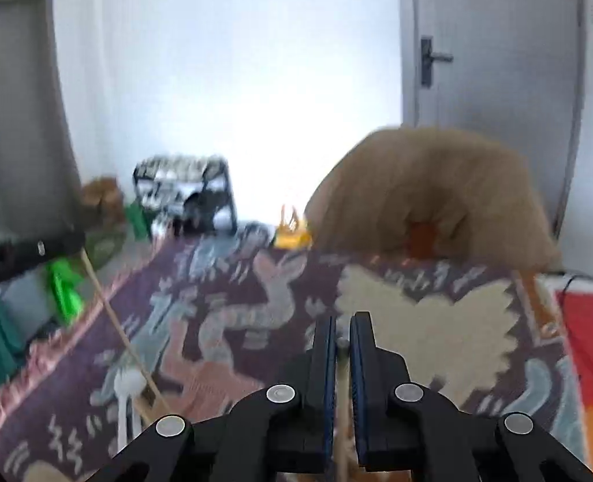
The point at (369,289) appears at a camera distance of 1.6 ft.
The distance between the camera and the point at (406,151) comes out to 2.3 ft.
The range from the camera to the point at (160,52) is 5.8 ft.
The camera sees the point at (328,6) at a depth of 4.5 ft.
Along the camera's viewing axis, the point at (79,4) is 5.9 ft out.
